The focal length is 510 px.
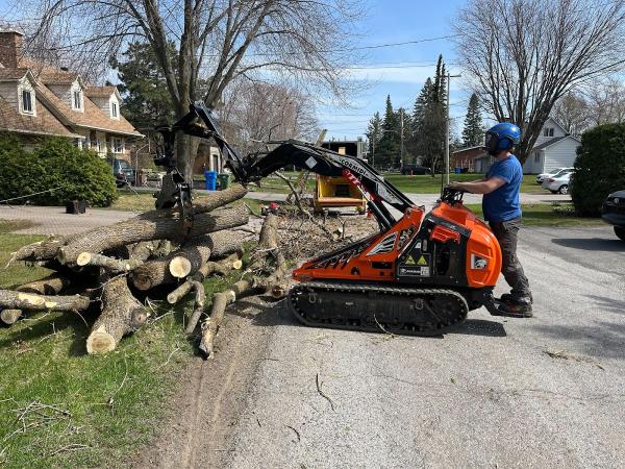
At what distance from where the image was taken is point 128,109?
5644cm

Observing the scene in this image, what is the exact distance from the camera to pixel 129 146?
146 feet

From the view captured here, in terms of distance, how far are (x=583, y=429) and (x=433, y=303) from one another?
200 cm

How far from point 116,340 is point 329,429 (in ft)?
8.04

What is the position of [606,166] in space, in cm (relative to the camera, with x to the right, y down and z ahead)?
(947, -220, 1642)

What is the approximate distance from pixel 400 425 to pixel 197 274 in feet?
12.1

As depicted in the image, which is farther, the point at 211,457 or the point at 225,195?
the point at 225,195

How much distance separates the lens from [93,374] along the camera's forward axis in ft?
14.5

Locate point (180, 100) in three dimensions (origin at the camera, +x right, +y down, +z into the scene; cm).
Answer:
(-530, -538, 2052)

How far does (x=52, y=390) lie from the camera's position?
4145 mm

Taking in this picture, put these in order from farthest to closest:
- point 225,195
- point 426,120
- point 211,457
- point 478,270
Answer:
point 426,120 → point 225,195 → point 478,270 → point 211,457

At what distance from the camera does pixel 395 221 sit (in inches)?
228

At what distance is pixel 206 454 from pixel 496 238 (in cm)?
386

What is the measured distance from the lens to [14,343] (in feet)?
17.4

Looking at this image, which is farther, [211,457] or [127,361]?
[127,361]

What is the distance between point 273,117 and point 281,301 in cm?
4159

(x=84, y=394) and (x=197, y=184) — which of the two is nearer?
(x=84, y=394)

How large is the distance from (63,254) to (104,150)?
34.1 metres

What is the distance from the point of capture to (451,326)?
5410 mm

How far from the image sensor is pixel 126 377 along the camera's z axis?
4312 millimetres

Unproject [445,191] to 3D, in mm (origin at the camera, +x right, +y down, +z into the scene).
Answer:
(1521, -495, 5844)

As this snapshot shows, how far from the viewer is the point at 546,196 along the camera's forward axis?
104 feet

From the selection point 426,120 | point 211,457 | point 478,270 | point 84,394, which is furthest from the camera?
point 426,120
